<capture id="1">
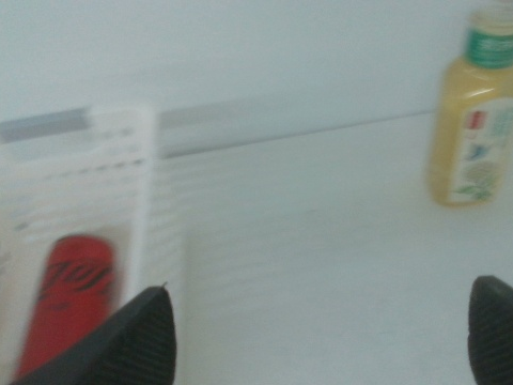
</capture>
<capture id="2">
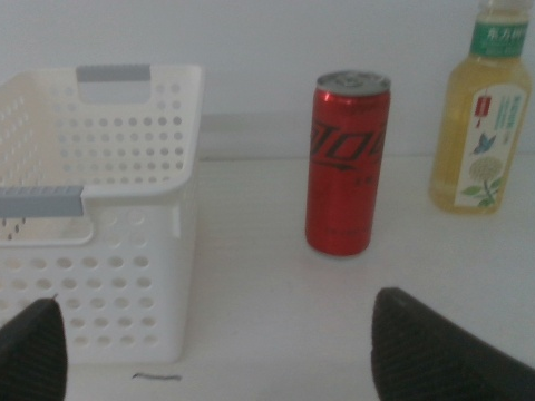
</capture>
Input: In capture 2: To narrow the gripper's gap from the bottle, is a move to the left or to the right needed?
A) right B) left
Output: A) right
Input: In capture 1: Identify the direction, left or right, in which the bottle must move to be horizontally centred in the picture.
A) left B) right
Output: A) left
